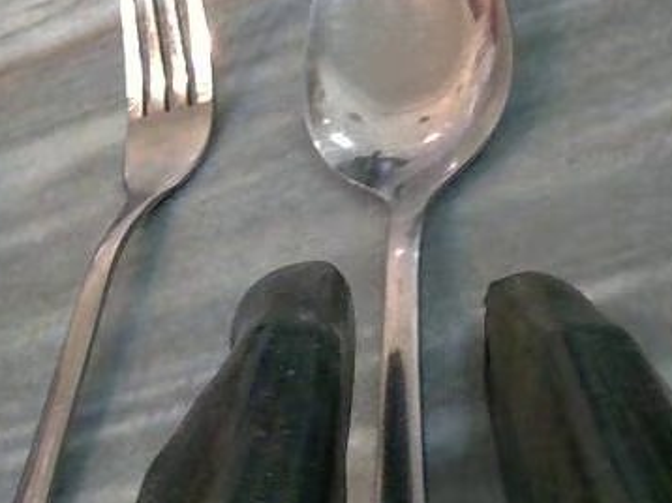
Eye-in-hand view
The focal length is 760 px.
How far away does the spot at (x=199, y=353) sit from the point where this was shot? 12.4 centimeters
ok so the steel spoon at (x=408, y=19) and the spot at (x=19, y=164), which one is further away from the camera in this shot The spot at (x=19, y=164)
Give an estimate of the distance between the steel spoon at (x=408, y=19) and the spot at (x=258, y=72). 4.4 centimeters
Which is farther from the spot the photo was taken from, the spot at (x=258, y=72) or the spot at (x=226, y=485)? The spot at (x=258, y=72)
